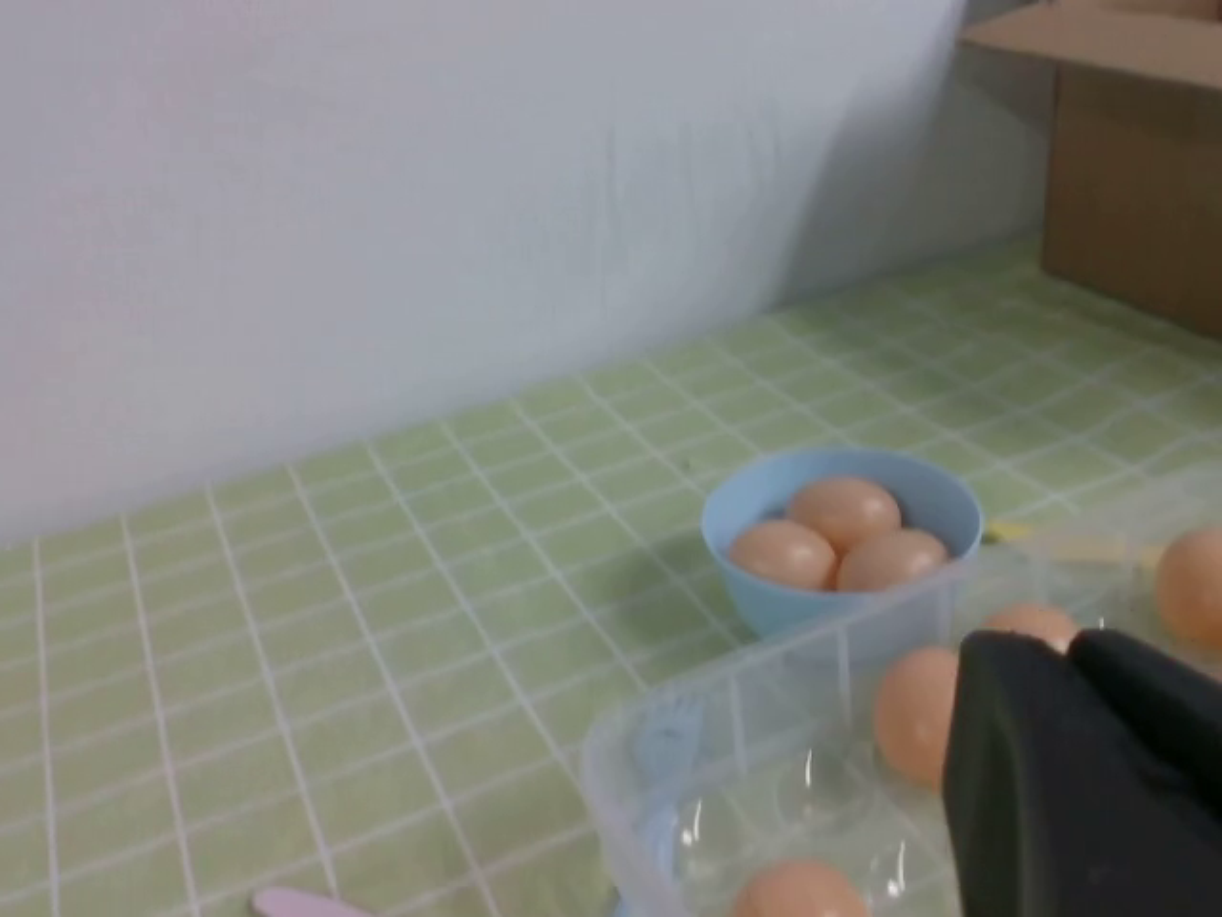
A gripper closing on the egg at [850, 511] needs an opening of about 4.2 cm.
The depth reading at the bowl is 54.1 cm.
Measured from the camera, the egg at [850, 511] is 53.6 cm away.
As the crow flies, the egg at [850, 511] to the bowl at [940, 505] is 4.3 cm.
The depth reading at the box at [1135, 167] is 75.1 cm.
